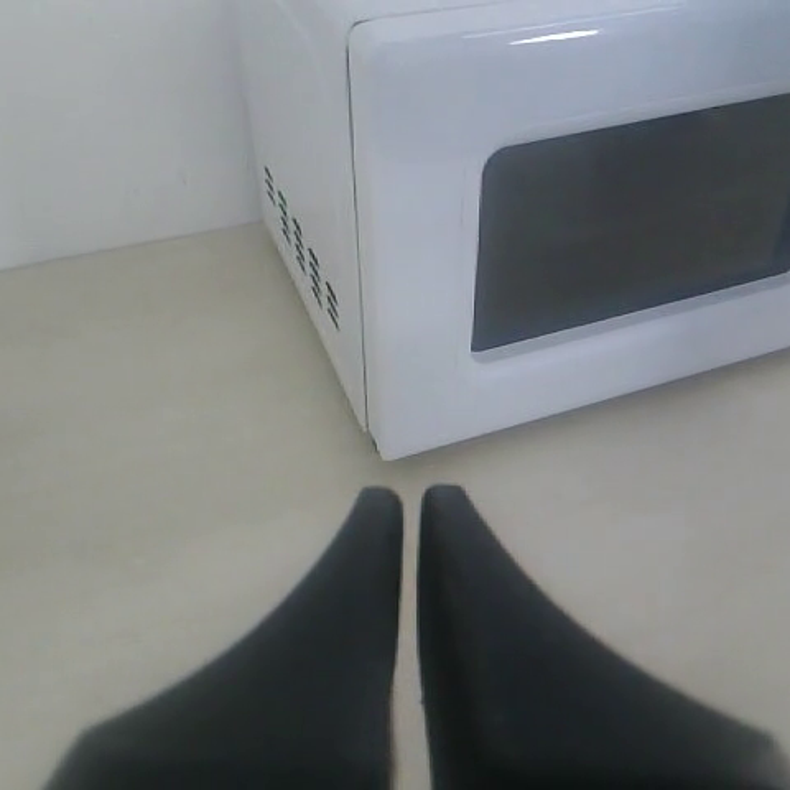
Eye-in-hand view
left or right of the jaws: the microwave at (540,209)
Right
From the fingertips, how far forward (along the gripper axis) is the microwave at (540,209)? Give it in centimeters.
Around 28 cm
